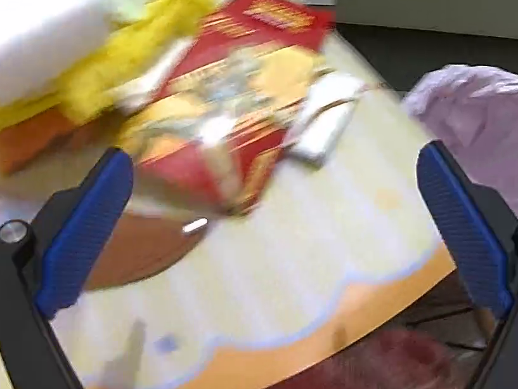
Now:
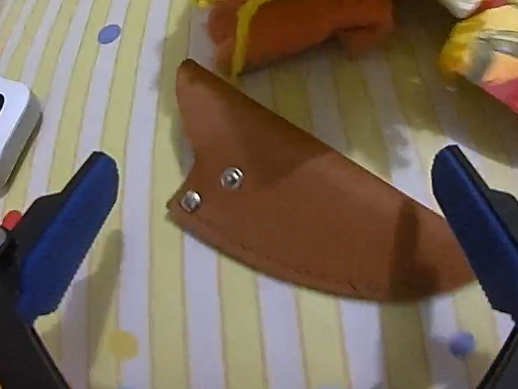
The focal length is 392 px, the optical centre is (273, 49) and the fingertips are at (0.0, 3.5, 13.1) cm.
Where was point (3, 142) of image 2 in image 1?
out of view
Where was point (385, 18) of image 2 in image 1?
[74, 127]
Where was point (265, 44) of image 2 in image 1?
[8, 156]
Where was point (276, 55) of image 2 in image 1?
[22, 161]
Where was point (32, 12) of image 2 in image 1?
out of view
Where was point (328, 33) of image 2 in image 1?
[48, 142]
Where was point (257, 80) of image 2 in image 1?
[18, 178]
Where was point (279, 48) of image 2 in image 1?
[22, 156]
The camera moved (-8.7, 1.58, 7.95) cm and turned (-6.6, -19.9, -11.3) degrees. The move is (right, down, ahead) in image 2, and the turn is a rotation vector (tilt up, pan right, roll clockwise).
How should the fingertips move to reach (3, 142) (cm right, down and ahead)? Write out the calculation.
In image 1: out of view, so can't triangulate
Depth ≈ 14.6 cm
Right of the camera ≈ -12.5 cm
Down from the camera ≈ 4.3 cm
Offset = (right, down, depth) - fingertips = (-12.5, 4.3, 14.6) - (0.0, 3.5, 13.1) = (-12.5, 0.8, 1.5) cm
Between the fingers? no
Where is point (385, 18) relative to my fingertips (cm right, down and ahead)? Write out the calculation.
In image 1: (74, 127)
Lens distortion: too large to triangulate
Depth ≈ 15.9 cm
Right of the camera ≈ 4.7 cm
Down from the camera ≈ -1.3 cm
Offset = (right, down, depth) - fingertips = (4.7, -1.3, 15.9) - (0.0, 3.5, 13.1) = (4.7, -4.8, 2.8) cm
Between the fingers? no
